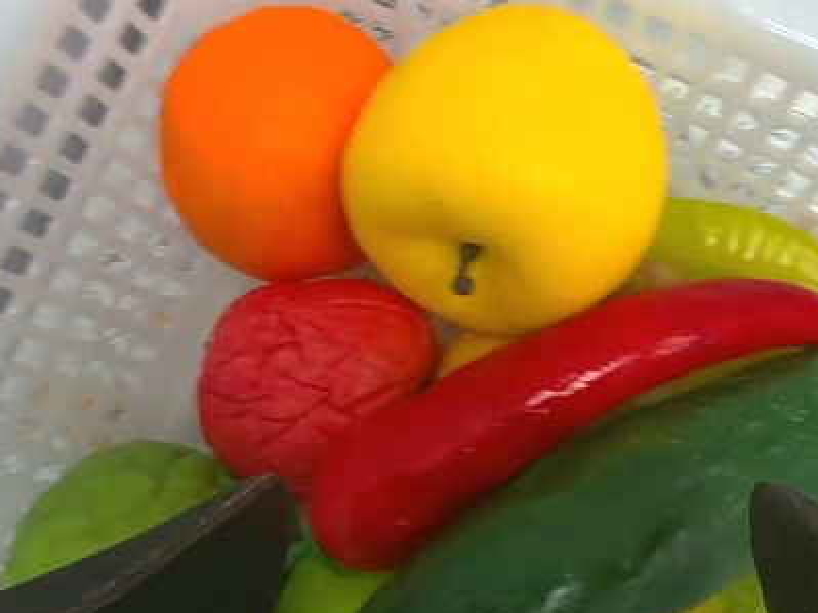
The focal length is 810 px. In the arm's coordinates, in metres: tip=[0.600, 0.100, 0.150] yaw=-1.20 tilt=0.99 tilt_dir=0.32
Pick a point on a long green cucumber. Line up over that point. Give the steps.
Long green cucumber: pixel (620, 532)
Where the gripper would land: (510, 497)
Offset right in the picture ≈ 0.022 m
Offset up in the picture ≈ -0.006 m
Picture right, in the arm's axes = (cos(yaw), sin(yaw)) = (cos(-1.20), sin(-1.20)) = (0.362, -0.932)
Picture up, in the arm's axes = (-sin(yaw), cos(yaw)) = (0.932, 0.362)
Move = offset right × picture right + offset up × picture up = 0.022 × (0.362, -0.932) + (-0.006) × (0.932, 0.362) = (0.002, -0.023) m
Goal = tip + move = (0.600, 0.100) + (0.002, -0.023) = (0.602, 0.077) m
Length of the move = √(0.002² + (-0.023)²) = 0.023 m
Already lined up (within 0.02 m)? 0.023 ≥ 0.02, so no
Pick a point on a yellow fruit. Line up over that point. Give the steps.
Yellow fruit: pixel (507, 162)
Where the gripper would land: (510, 497)
Offset right in the picture ≈ -0.002 m
Offset up in the picture ≈ 0.072 m
Picture right, in the arm's axes = (cos(yaw), sin(yaw)) = (cos(-1.20), sin(-1.20)) = (0.362, -0.932)
Picture up, in the arm's axes = (-sin(yaw), cos(yaw)) = (0.932, 0.362)
Move = offset right × picture right + offset up × picture up = -0.002 × (0.362, -0.932) + 0.072 × (0.932, 0.362) = (0.066, 0.028) m
Goal = tip + move = (0.600, 0.100) + (0.066, 0.028) = (0.666, 0.128) m
Length of the move = √(0.066² + 0.028²) = 0.072 m
Already lined up (within 0.02 m)? 0.072 ≥ 0.02, so no
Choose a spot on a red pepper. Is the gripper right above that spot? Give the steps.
Red pepper: pixel (452, 443)
Where the gripper would land: (510, 497)
Offset right in the picture ≈ -0.013 m
Offset up in the picture ≈ 0.011 m
Picture right, in the arm's axes = (cos(yaw), sin(yaw)) = (cos(-1.20), sin(-1.20)) = (0.362, -0.932)
Picture up, in the arm's axes = (-sin(yaw), cos(yaw)) = (0.932, 0.362)
Move = offset right × picture right + offset up × picture up = -0.013 × (0.362, -0.932) + 0.011 × (0.932, 0.362) = (0.006, 0.016) m
Goal = tip + move = (0.600, 0.100) + (0.006, 0.016) = (0.606, 0.116) m
Length of the move = √(0.006² + 0.016²) = 0.017 m
Lined up (within 0.02 m)? 0.017 < 0.02, so yes
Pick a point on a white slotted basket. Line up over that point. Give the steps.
White slotted basket: pixel (56, 302)
Where the gripper would land: (510, 497)
Offset right in the picture ≈ -0.120 m
Offset up in the picture ≈ 0.051 m
Picture right, in the arm's axes = (cos(yaw), sin(yaw)) = (cos(-1.20), sin(-1.20)) = (0.362, -0.932)
Picture up, in the arm's axes = (-sin(yaw), cos(yaw)) = (0.932, 0.362)
Move = offset right × picture right + offset up × picture up = -0.120 × (0.362, -0.932) + 0.051 × (0.932, 0.362) = (0.004, 0.130) m
Goal = tip + move = (0.600, 0.100) + (0.004, 0.130) = (0.604, 0.230) m
Length of the move = √(0.004² + 0.130²) = 0.130 m
Already lined up (within 0.02 m)? 0.130 ≥ 0.02, so no
